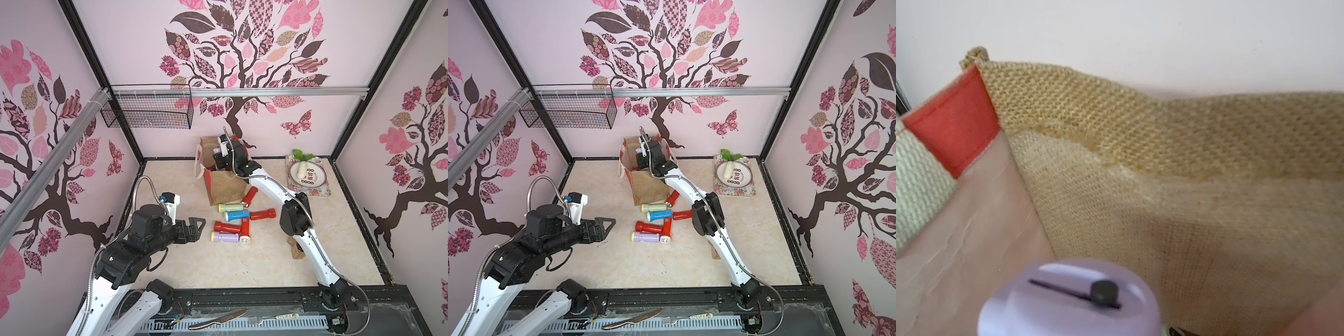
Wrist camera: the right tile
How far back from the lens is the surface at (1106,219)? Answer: approximately 15.5cm
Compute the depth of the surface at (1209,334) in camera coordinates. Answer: approximately 22.4cm
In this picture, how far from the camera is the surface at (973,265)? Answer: approximately 15.0cm
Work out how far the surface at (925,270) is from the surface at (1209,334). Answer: approximately 18.8cm
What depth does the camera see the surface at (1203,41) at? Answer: approximately 24.9cm
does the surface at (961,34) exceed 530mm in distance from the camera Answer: no
